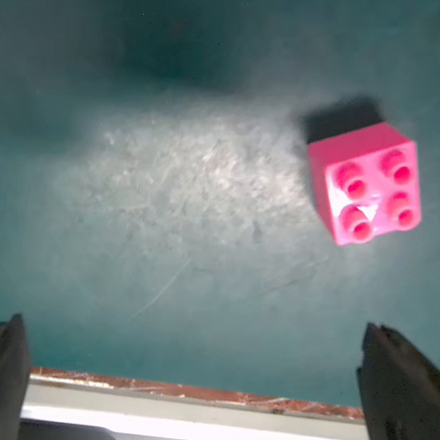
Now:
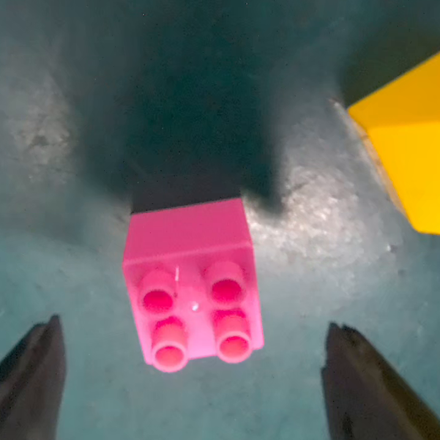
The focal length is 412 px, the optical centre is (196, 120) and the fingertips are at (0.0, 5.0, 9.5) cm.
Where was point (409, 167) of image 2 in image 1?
out of view
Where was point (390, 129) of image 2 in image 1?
out of view
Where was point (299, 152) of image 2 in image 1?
[421, 84]
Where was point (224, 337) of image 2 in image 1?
[399, 212]
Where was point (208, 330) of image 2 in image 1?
[386, 208]
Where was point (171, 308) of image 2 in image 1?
[364, 194]
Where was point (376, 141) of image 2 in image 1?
out of view
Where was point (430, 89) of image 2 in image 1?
out of view
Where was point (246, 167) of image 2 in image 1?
[384, 101]
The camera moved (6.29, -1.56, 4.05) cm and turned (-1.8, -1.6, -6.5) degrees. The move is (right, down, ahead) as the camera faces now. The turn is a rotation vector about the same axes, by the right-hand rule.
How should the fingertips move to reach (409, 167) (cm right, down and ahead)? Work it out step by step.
Same point in image 1: out of view, so can't triangulate
Estimated depth ≈ 9.4 cm
Right of the camera = (x - centre x) · depth / focal length = (409 - 196) · 9.4 / 412 = 4.9 cm
Down from the camera = (y - centre y) · depth / focal length = (167 - 120) · 9.4 / 412 = 1.1 cm
From the fingertips = (right, down, depth) - fingertips = (4.9, 1.1, 9.4) - (0.0, 5.0, 9.5) = (4.9, -3.9, -0.1) cm
Is that point where the fingertips would close? no
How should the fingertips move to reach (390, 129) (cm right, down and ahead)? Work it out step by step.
Same point in image 1: out of view, so can't triangulate
Estimated depth ≈ 9.1 cm
Right of the camera = (x - centre x) · depth / focal length = (390 - 196) · 9.1 / 412 = 4.3 cm
Down from the camera = (y - centre y) · depth / focal length = (129 - 120) · 9.1 / 412 = 0.2 cm
From the fingertips = (right, down, depth) - fingertips = (4.3, 0.2, 9.1) - (0.0, 5.0, 9.5) = (4.3, -4.8, -0.4) cm
Is that point where the fingertips would close? no
